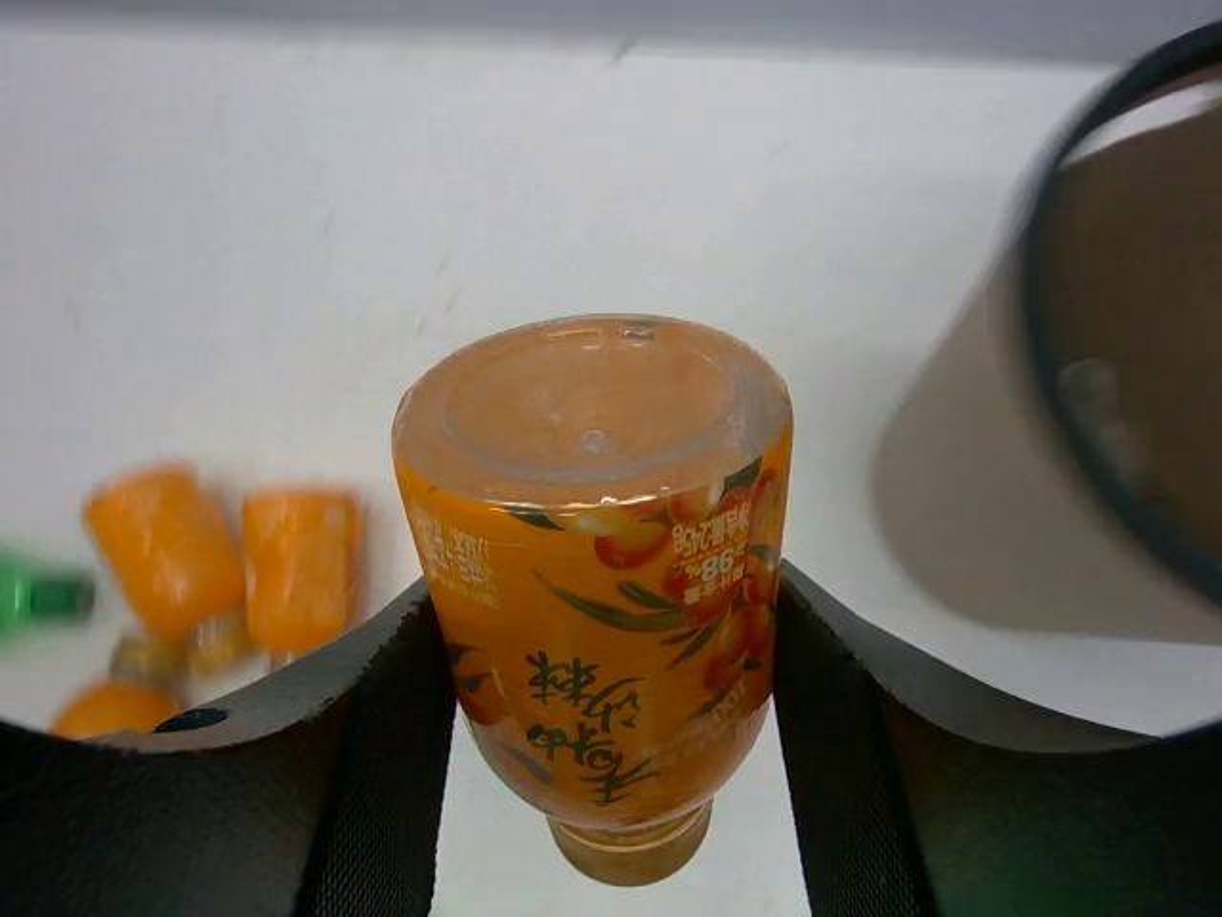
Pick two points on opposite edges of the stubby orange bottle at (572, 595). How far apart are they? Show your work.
Actual size ≈ 5.3 cm
Endpoints: (427, 583), (773, 613)
Size in pixels = √((773 − 427)² + (613 − 583)²) = 347 px
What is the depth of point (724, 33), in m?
0.524
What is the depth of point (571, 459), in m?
0.096
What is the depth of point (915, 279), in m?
0.470
